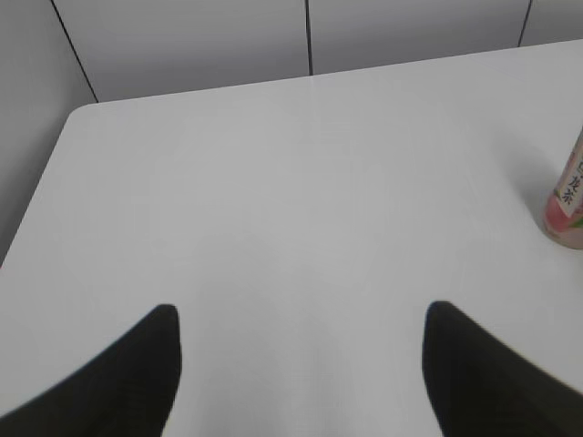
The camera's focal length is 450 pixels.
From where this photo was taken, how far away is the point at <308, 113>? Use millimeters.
652 mm
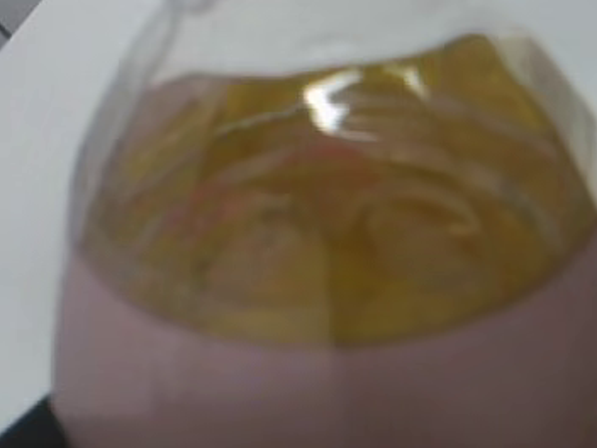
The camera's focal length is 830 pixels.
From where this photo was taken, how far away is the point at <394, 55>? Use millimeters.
356 mm
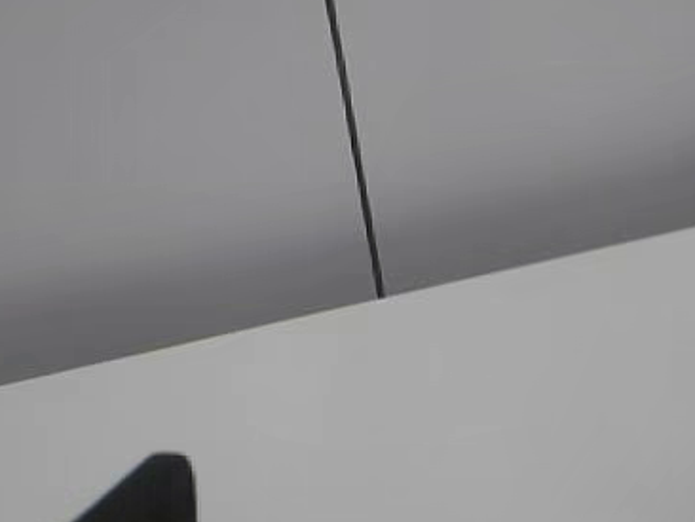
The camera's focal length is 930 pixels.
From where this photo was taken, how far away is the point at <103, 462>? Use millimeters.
629 mm
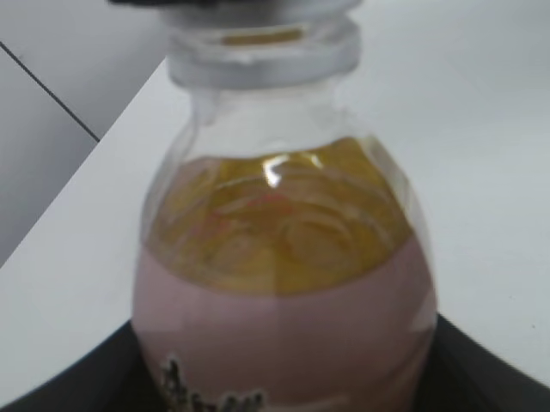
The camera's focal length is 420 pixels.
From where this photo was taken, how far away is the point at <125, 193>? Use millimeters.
382 mm
